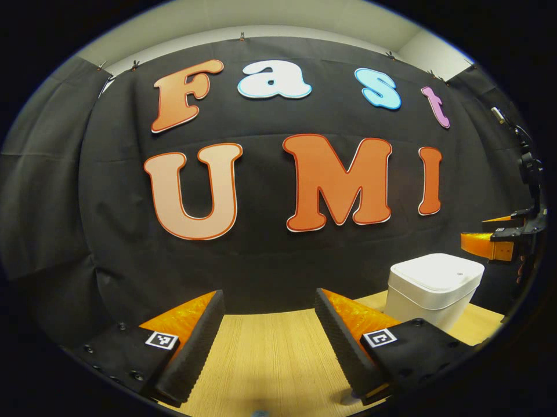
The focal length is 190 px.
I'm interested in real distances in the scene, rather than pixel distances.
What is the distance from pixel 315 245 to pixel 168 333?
1.796 ft

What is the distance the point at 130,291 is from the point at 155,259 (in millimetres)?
254

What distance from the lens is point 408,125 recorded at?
1.862 ft

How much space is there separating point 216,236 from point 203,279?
186 mm

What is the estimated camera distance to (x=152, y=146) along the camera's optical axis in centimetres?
49.9

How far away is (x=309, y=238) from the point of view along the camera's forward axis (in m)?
0.57

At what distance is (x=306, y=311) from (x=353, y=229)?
39.1cm

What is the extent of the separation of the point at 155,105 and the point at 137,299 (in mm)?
892

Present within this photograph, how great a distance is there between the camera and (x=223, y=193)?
0.53m

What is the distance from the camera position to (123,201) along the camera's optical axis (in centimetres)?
49.2

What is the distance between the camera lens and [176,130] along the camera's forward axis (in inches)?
19.89

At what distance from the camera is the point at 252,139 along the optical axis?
531mm

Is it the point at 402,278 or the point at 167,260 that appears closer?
the point at 402,278

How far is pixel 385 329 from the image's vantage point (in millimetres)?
64

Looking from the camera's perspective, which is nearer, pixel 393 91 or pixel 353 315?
pixel 353 315

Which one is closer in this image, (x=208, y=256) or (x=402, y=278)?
(x=402, y=278)

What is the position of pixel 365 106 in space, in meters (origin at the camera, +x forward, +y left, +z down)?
(0.551, -0.339, -0.441)

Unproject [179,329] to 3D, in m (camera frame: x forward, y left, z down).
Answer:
(0.071, 0.053, 0.077)

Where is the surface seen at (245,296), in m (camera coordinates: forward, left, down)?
(0.572, 0.110, 0.346)

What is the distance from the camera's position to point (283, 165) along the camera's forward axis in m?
0.55

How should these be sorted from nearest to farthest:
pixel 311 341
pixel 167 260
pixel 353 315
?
pixel 353 315 < pixel 311 341 < pixel 167 260

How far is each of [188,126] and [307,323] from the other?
0.86 metres

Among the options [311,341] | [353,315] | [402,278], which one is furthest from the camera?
[311,341]
